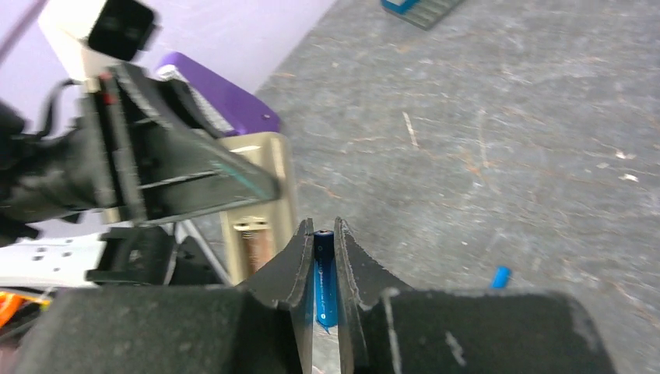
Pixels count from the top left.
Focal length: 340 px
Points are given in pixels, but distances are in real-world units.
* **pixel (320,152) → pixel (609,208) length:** 13.7 in
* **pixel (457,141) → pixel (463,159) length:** 1.1 in
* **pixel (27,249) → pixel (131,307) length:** 18.9 in
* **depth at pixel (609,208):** 11.8 in
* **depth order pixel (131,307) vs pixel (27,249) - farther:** Pixel (27,249)
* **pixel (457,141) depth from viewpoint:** 16.0 in
